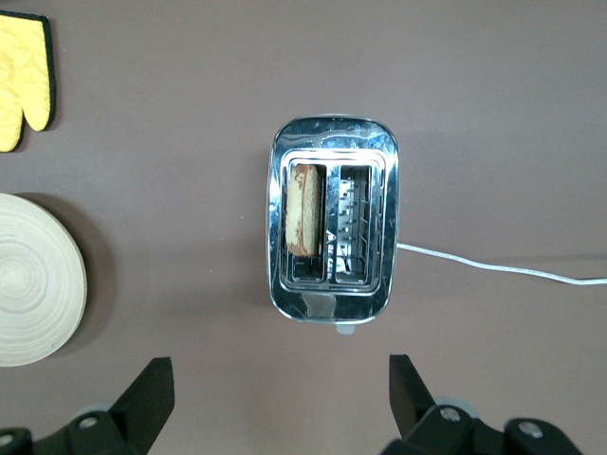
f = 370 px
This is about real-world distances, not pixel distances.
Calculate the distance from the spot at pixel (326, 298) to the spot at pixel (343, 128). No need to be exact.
196 mm.
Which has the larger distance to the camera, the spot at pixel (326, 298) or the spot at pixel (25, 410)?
The spot at pixel (25, 410).
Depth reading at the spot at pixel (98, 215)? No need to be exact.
626 mm.
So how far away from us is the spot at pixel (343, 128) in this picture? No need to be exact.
409 mm.
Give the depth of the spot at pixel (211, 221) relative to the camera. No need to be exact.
614 mm.
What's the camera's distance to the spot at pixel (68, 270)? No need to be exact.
626 mm.
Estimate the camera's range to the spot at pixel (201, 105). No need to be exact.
592 mm.
